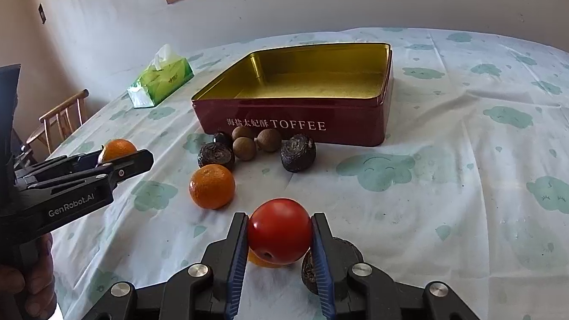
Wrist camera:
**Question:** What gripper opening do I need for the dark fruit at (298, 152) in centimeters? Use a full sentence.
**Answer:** Edge to edge, the dark fruit at (298, 152) spans 3.2 cm.

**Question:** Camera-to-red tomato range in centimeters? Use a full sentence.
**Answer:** The red tomato lies at roughly 10.7 cm from the camera.

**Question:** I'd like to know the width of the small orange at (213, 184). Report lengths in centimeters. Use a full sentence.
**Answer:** Side to side, the width of the small orange at (213, 184) is about 4.1 cm.

